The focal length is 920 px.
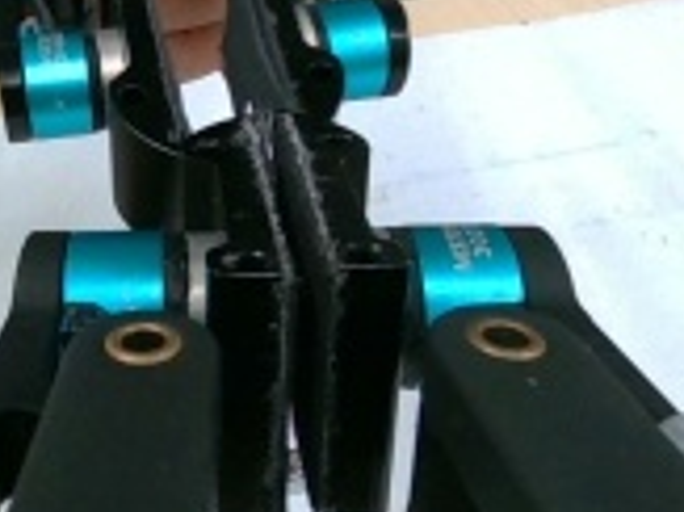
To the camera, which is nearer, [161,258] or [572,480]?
[572,480]

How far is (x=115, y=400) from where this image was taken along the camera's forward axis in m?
0.062

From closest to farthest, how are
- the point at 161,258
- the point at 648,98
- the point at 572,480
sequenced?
the point at 572,480 < the point at 161,258 < the point at 648,98

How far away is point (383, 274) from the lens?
7.8 centimetres

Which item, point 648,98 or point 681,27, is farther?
point 681,27

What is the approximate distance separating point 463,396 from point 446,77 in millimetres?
508

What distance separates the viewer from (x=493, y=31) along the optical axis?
0.593m

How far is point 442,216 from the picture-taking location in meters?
0.468

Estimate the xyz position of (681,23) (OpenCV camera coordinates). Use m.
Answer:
(0.203, -0.143, 0.587)

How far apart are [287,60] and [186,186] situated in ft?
0.098

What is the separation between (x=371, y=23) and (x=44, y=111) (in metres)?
0.055

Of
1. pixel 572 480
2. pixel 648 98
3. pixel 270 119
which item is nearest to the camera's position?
pixel 572 480

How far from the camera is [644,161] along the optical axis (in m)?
0.493

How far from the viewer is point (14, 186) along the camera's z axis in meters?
0.503

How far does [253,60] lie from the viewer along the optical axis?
0.422 ft

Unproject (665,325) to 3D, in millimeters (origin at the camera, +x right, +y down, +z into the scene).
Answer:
(131, 27, 414)

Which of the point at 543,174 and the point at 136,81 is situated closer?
the point at 136,81

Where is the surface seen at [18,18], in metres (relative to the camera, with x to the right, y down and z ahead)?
(-0.050, -0.037, 0.134)

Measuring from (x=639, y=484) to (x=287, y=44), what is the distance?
0.087 m

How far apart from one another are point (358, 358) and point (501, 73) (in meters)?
0.499

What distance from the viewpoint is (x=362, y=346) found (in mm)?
81

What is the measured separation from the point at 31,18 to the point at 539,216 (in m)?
0.360

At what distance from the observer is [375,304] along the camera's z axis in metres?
0.079
